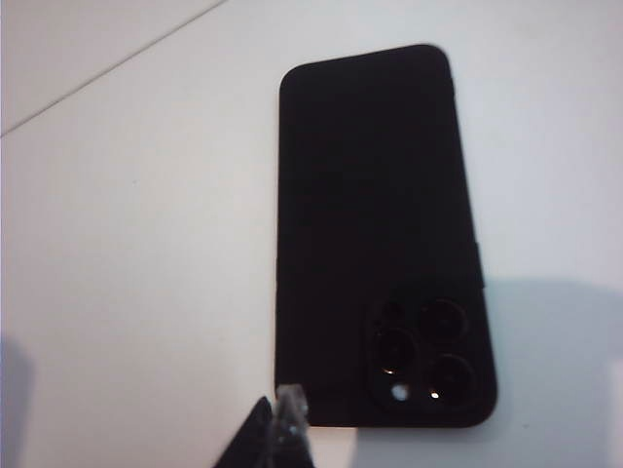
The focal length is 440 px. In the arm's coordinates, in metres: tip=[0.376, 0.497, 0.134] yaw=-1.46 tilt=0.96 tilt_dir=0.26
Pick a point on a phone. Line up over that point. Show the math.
Phone: pixel (384, 341)
Where the gripper would land: (335, 411)
Gap right in the image ≈ 0.019 m
Gap up in the image ≈ 0.024 m
Image right, in the arm's axes = (cos(yaw), sin(yaw)) = (cos(-1.46), sin(-1.46)) = (0.111, -0.994)
Image up, in the arm's axes = (-sin(yaw), cos(yaw)) = (0.994, 0.111)
Move = gap right * image right + gap up * image up = 0.019 * (0.111, -0.994) + 0.024 * (0.994, 0.111) = (0.026, -0.016) m
Goal = tip + move = (0.376, 0.497) + (0.026, -0.016) = (0.402, 0.481) m
Distance to move = sqrt(0.026^2 + (-0.016)^2) = 0.031 m
Lined up before the move (within 0.02 m)? 0.031 >= 0.02, so no
